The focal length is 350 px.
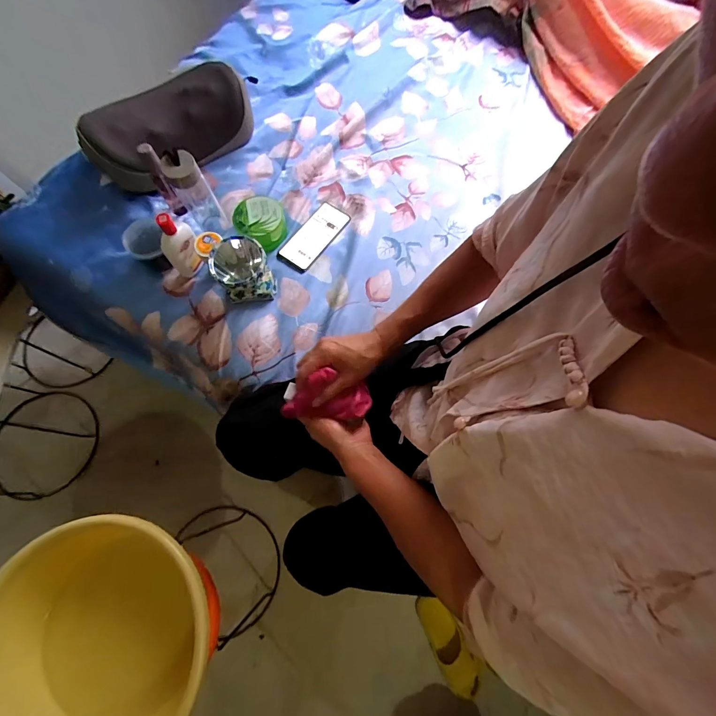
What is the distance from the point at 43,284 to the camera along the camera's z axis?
72.3cm

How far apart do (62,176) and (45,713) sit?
0.97 m

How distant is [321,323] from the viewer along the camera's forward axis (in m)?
0.67

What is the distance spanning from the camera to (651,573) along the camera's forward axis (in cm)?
16.5

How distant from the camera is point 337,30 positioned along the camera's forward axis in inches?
36.13

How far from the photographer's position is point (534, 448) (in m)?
0.23

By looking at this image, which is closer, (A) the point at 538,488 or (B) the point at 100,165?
(A) the point at 538,488

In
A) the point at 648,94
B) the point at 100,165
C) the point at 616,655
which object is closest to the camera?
the point at 616,655

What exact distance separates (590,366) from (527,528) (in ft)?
0.36

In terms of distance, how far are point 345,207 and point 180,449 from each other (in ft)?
2.96

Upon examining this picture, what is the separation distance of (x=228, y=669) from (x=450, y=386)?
110.9 cm

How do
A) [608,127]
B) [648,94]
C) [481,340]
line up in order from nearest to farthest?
[648,94] < [608,127] < [481,340]

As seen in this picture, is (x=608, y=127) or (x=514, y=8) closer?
(x=608, y=127)

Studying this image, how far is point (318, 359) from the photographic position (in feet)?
1.55

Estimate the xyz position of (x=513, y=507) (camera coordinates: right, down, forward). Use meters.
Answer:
(0.106, 0.103, 0.241)

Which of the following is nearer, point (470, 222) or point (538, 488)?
point (538, 488)

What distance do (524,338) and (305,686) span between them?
3.927 feet

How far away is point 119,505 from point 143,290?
2.400 feet

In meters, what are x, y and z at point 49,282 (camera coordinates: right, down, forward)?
(-0.625, -0.153, 0.709)

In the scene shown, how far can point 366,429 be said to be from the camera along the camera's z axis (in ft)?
1.68

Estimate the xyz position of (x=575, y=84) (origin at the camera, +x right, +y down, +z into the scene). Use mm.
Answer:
(517, -651, 833)

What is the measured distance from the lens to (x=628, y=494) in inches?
7.04

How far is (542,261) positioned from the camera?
0.899ft
